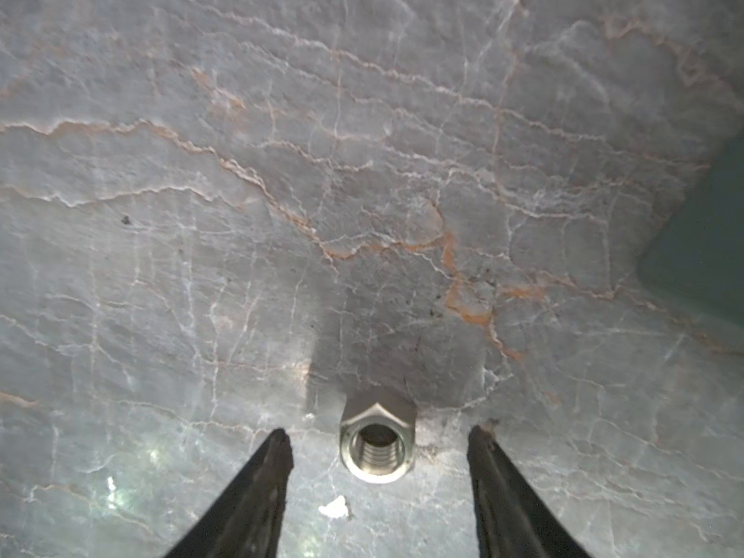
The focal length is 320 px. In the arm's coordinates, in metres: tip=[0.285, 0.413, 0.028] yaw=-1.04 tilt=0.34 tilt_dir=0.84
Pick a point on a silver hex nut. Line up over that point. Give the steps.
Silver hex nut: pixel (377, 449)
Where the gripper would land: (376, 418)
Gap right in the image ~ 0.000 m
Gap up in the image ~ -0.009 m
Image right, in the arm's axes = (cos(yaw), sin(yaw)) = (cos(-1.04), sin(-1.04)) = (0.506, -0.862)
Image up, in the arm's axes = (-sin(yaw), cos(yaw)) = (0.862, 0.506)
Move = gap right * image right + gap up * image up = 0.000 * (0.506, -0.862) + (-0.009) * (0.862, 0.506) = (-0.008, -0.005) m
Goal = tip + move = (0.285, 0.413) + (-0.008, -0.005) = (0.277, 0.408) m
Distance to move = sqrt((-0.008)**2 + (-0.005)**2) = 0.009 m
Lined up before moving (within 0.02 m)? 0.009 < 0.02, so yes
